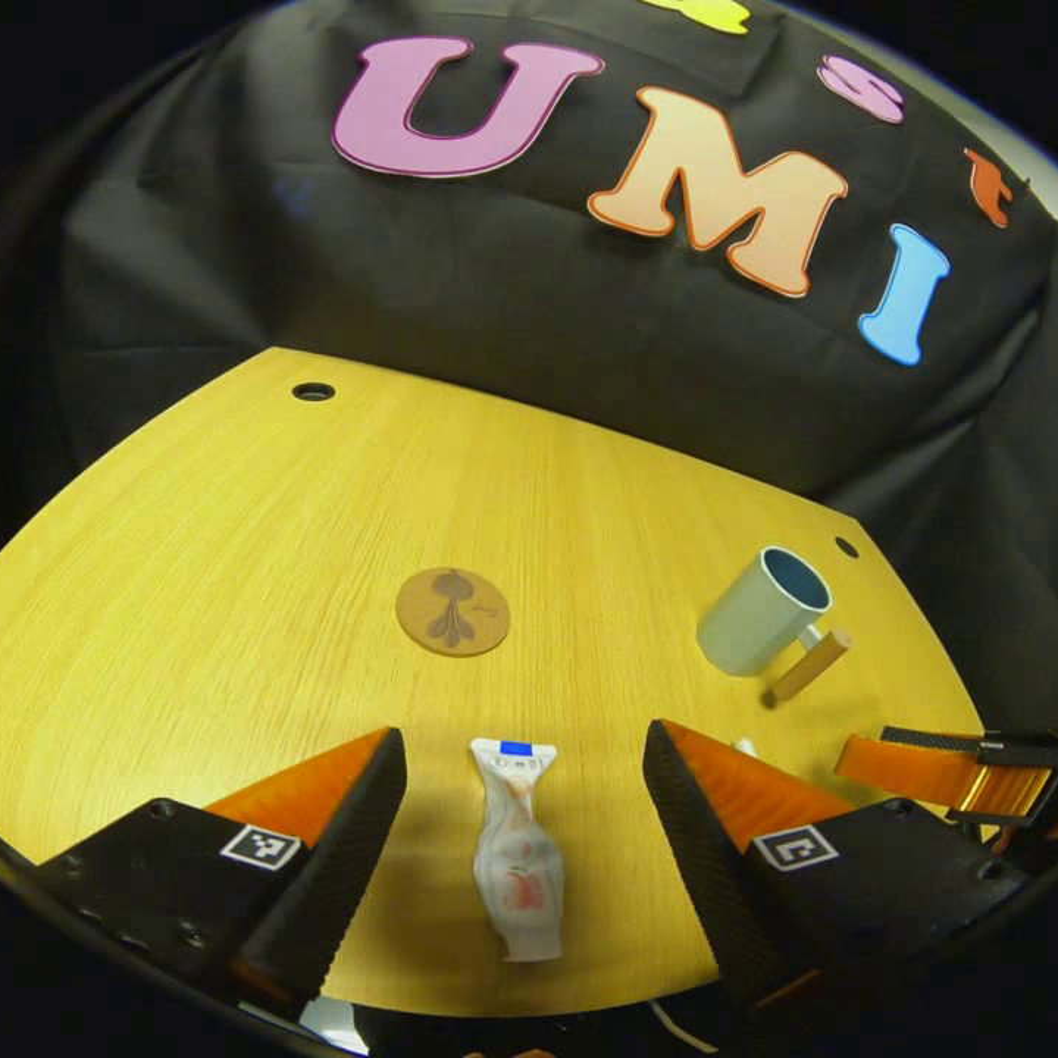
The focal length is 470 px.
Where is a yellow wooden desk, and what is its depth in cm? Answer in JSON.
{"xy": [207, 588], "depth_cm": 26.5}
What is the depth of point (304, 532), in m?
0.33
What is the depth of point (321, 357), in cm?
58.4
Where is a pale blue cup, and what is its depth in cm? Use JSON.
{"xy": [763, 612], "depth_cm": 31.0}
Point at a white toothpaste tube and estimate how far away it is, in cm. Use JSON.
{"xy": [516, 853], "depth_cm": 18.5}
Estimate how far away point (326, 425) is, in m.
0.46
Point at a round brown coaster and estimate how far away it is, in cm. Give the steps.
Position in the image: (453, 612)
Endpoints: (396, 612), (509, 612)
Size in the image = 509 - 396 = 113 px
True size: about 8.0 cm
Depth = focal length * true size / size in the image = 470 * 8.0 / 113 = 33.3 cm
